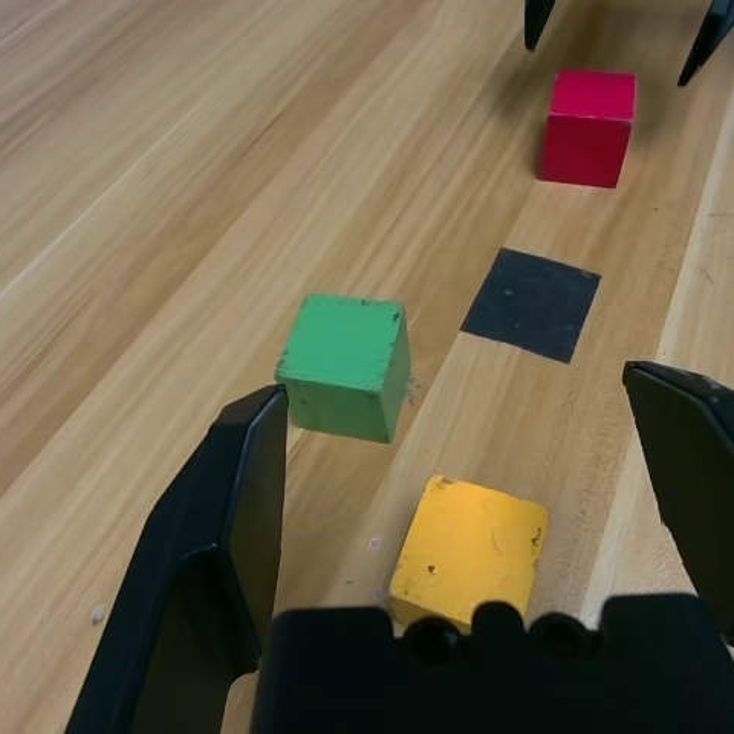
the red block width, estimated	3.8 cm
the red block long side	5.3 cm
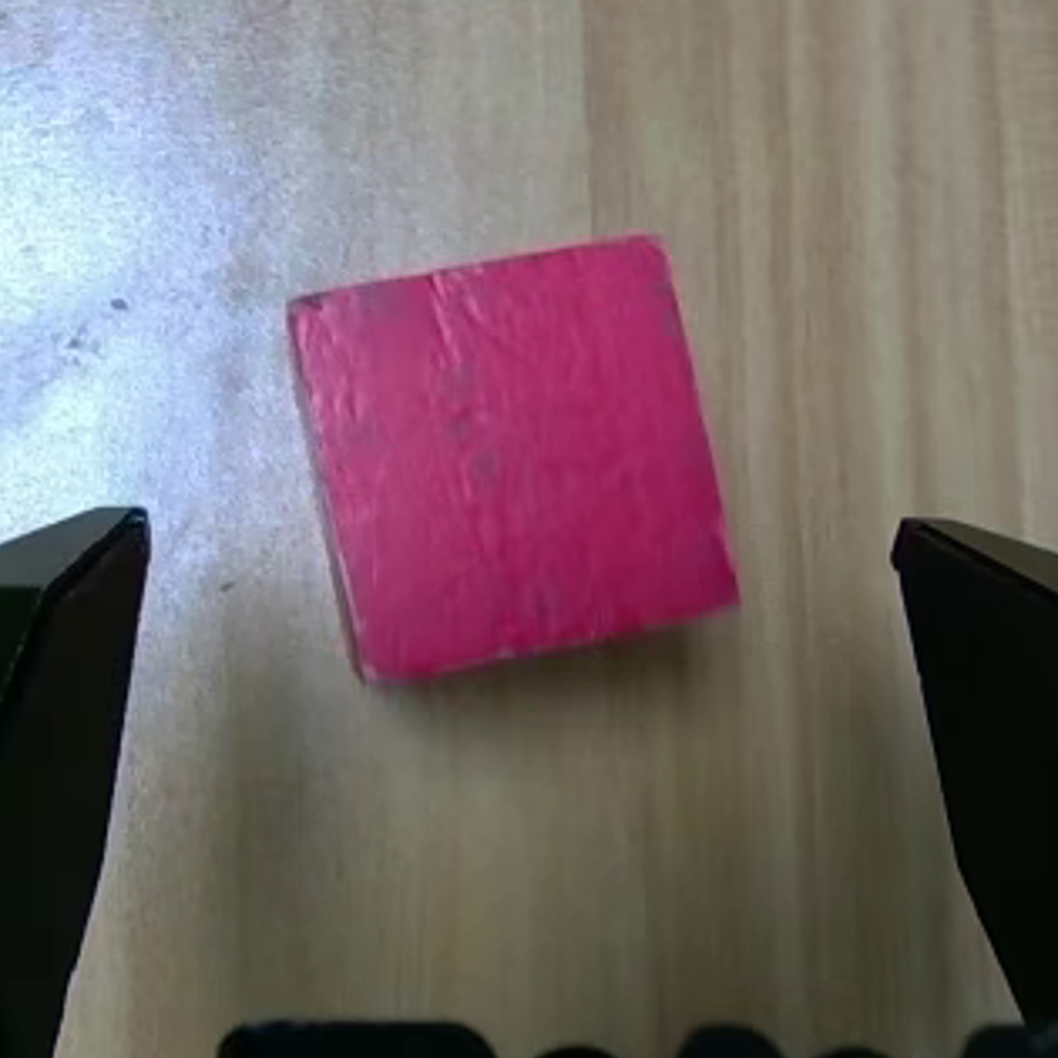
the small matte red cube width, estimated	4.0 cm
